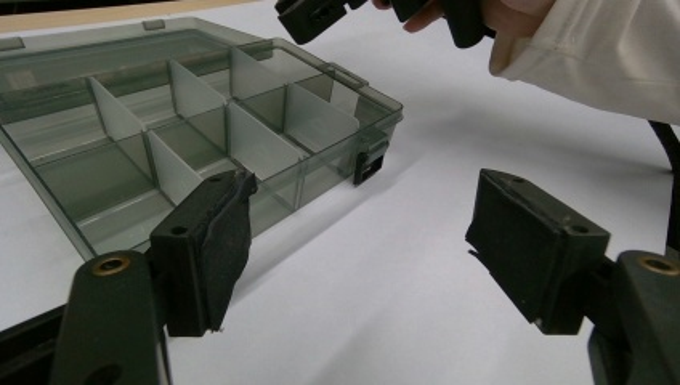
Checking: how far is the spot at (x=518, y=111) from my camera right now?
370 millimetres.

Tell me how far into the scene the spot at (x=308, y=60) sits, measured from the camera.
276 millimetres.

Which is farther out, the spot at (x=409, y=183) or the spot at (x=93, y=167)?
The spot at (x=409, y=183).

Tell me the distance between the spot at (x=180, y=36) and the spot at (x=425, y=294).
333 millimetres.

